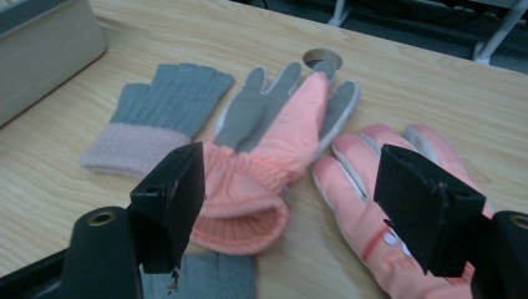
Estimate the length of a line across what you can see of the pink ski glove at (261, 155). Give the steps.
Actual size: about 15.3 cm
Opposite edges: (209, 247), (305, 79)
Size in pixels = sqrt((305 - 209)^2 + (247 - 79)^2) = 193 px
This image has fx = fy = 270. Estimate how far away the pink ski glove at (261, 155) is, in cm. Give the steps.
Depth = focal length * actual size / size in pixels = 270 * 15.3 / 193 = 21.4 cm
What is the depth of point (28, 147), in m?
0.252
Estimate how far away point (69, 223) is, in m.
0.210
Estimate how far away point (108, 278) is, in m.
0.047
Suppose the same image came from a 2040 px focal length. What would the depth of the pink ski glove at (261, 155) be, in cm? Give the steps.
Depth = focal length * actual size / size in pixels = 2040 * 15.3 / 193 = 161.7 cm
